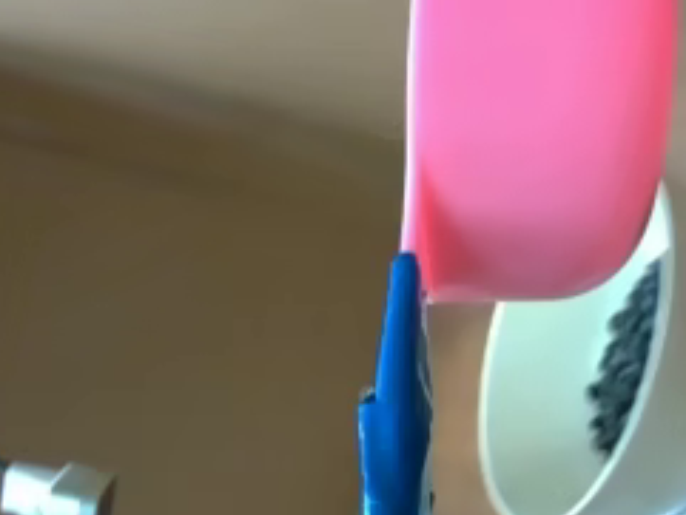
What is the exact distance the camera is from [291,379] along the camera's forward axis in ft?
3.753

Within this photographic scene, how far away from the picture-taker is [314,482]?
3.722 ft

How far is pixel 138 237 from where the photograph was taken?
114.3 cm

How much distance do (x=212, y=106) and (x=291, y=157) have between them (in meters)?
0.115

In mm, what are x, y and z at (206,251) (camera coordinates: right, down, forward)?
(-165, -4, 1149)

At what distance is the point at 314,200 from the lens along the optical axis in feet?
3.854

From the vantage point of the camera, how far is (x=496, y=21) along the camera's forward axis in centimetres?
12.5

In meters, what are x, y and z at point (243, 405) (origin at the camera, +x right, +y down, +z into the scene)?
(-0.120, 0.183, 1.131)

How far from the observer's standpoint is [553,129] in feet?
0.408

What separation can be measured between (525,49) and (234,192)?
1.051 meters

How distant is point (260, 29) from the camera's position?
3.158ft

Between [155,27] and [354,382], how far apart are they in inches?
18.63

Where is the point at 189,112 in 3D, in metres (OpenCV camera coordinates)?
(-0.186, -0.175, 1.169)

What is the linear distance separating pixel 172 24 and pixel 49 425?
0.487 metres

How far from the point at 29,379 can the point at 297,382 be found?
1.038 ft

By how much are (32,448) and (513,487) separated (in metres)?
0.833

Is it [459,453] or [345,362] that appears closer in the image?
[459,453]

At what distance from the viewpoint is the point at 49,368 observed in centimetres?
111.5

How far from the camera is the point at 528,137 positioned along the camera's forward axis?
0.125 meters
